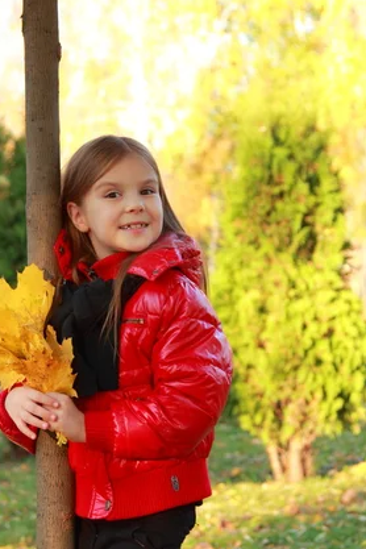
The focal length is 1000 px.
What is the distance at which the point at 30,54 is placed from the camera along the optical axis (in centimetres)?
254

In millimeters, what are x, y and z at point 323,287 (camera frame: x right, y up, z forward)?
(1008, -95, 7235)

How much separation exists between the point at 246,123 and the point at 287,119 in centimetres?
32

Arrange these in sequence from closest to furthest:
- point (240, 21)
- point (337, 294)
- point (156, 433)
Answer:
point (156, 433) → point (337, 294) → point (240, 21)

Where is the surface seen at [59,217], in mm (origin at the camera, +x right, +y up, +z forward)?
(-317, 146, 2581)

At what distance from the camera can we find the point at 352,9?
14168 mm

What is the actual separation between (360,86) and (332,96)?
0.51 metres

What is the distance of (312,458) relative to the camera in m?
7.43

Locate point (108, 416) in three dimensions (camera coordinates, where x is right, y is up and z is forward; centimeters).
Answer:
(-17, -33, 229)

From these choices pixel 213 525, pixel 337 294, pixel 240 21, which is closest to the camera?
pixel 213 525

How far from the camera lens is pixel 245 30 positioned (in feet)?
48.1

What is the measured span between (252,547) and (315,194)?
293 centimetres

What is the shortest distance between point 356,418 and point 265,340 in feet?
2.85

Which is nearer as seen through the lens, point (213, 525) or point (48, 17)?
point (48, 17)

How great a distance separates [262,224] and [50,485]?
5105 mm

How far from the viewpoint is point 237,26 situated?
14.8 m

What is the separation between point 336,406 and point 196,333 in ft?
16.3

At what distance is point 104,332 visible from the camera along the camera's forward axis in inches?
93.2

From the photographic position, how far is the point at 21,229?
912 centimetres

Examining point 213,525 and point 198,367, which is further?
point 213,525

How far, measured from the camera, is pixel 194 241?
2.57 meters

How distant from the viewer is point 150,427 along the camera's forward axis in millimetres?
2237
